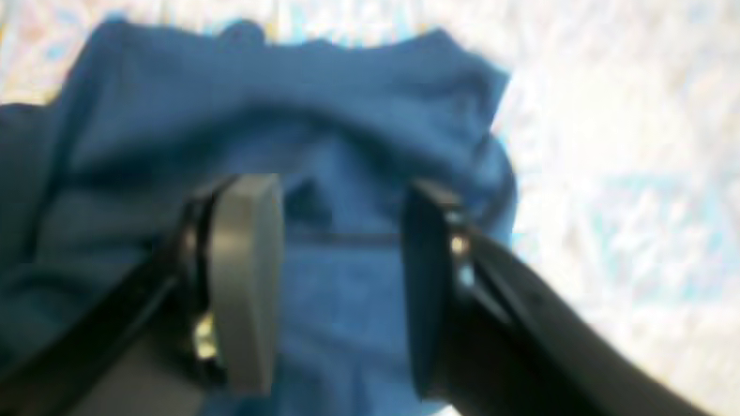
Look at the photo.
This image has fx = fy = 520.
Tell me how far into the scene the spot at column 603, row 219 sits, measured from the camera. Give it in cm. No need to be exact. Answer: 32
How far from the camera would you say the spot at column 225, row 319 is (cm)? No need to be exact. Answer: 9
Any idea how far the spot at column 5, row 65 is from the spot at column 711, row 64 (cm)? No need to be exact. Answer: 48
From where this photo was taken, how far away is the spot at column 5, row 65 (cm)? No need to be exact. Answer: 30
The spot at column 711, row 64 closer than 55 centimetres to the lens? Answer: yes
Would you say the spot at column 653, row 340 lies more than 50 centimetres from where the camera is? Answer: no
